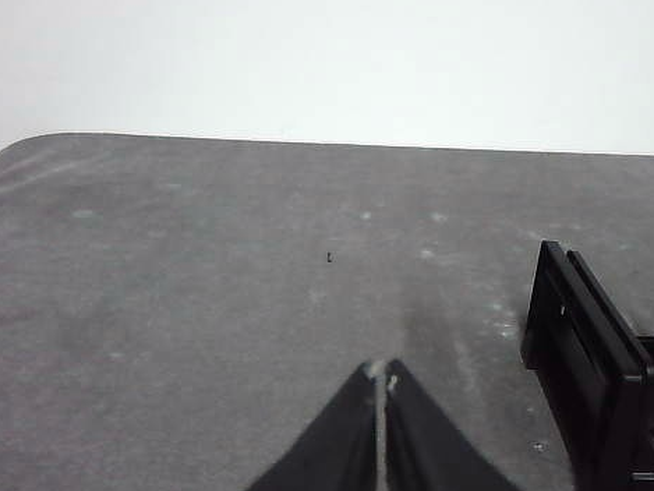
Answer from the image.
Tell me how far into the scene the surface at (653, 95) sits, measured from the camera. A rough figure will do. 70 cm
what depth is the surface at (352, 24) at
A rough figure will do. 69 cm
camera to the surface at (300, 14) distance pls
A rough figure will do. 69 cm
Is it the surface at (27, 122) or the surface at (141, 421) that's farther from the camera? the surface at (27, 122)
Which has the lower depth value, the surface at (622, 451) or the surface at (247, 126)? the surface at (622, 451)
